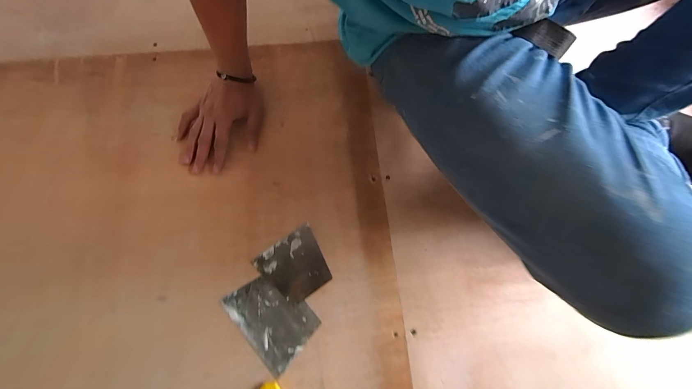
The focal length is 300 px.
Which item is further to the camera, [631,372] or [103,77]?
[103,77]

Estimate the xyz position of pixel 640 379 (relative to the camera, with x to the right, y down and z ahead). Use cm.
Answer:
(44.7, 28.2, 44.9)

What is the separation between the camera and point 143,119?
1.679 feet

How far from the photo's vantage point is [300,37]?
575mm

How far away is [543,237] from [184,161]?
1.683 feet

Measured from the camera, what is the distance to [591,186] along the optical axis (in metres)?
0.203

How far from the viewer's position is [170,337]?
434 millimetres

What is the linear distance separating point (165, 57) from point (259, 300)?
0.473 metres

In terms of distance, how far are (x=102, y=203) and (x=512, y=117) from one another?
0.602 metres

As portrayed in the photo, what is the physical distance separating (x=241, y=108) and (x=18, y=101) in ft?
1.278

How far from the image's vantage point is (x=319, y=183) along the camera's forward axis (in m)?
0.510

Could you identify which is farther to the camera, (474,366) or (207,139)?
(207,139)

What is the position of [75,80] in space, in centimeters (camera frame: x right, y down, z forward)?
(-48.7, -20.5, 53.3)

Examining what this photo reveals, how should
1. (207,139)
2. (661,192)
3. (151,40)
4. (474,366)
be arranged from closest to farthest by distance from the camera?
(661,192) < (474,366) < (207,139) < (151,40)

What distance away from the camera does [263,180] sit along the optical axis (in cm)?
50.2

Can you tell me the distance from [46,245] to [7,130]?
8.62 inches

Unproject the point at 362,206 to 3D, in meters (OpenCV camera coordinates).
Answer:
(0.028, 0.021, 0.502)

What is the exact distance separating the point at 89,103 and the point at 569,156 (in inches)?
27.81

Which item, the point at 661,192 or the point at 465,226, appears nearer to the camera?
the point at 661,192

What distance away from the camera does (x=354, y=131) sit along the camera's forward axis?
1.733 feet

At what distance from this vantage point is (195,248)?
472 millimetres

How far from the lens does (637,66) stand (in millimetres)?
357

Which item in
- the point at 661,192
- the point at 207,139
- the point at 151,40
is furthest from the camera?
the point at 151,40
